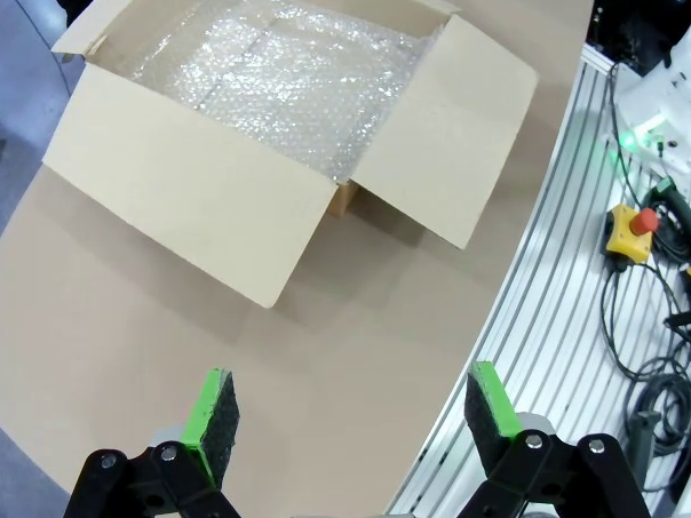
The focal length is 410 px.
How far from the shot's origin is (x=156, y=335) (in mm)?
417

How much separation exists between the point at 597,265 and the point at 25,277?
2.832 feet

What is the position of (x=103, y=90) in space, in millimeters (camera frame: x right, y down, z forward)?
(-266, -185, 377)

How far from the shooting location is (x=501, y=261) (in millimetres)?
457

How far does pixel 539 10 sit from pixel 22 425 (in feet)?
3.221

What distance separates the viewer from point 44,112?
58.38 inches

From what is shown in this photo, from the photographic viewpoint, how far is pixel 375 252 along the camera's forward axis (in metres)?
0.451

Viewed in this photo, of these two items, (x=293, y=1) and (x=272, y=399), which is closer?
(x=272, y=399)

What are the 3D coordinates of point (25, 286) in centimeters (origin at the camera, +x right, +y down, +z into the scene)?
(-40.7, 3.4, 41.7)

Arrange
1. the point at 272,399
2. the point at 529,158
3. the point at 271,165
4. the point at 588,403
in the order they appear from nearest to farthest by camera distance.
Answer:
1. the point at 271,165
2. the point at 272,399
3. the point at 529,158
4. the point at 588,403

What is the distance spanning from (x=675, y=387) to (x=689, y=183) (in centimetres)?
42.5

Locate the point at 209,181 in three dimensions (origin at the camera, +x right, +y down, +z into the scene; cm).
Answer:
(-12.5, -7.2, 36.6)

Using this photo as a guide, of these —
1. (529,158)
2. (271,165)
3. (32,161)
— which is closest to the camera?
(271,165)

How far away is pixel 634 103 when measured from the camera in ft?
2.136

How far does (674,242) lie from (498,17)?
533mm

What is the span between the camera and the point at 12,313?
0.407 m

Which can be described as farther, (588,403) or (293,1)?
(588,403)

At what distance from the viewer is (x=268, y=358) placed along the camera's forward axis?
0.420 meters

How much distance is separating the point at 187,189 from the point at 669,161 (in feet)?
2.823

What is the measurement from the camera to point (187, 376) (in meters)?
0.410

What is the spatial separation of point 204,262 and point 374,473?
10.93 inches

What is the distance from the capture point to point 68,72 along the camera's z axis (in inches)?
60.47

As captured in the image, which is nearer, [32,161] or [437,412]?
[437,412]
